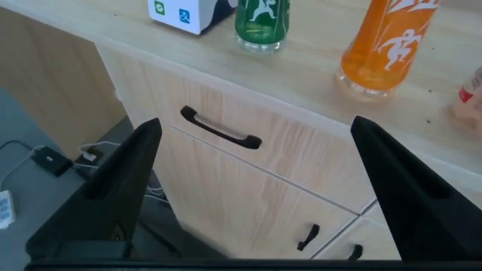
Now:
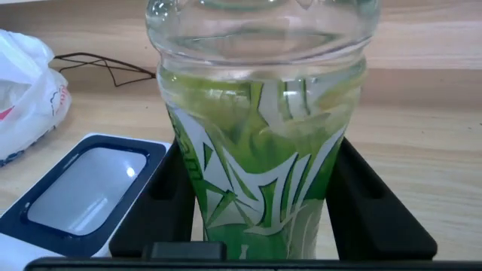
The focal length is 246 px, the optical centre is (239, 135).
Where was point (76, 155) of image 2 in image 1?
out of view
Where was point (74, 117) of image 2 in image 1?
out of view
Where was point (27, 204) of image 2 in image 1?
out of view
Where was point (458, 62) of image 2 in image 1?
out of view
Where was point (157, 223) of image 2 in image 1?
on the gripper
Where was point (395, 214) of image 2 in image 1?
on the gripper
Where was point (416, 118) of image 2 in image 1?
out of view
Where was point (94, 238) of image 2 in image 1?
out of view
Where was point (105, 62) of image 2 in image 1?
out of view
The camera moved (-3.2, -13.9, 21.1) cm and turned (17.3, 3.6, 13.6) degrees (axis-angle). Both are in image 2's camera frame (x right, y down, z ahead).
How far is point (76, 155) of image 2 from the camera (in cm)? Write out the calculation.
Match in image 1: out of view, so can't triangulate
Depth: about 20.4 cm
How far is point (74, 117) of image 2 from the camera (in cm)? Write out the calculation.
Match in image 1: out of view, so can't triangulate
Depth: about 40.4 cm
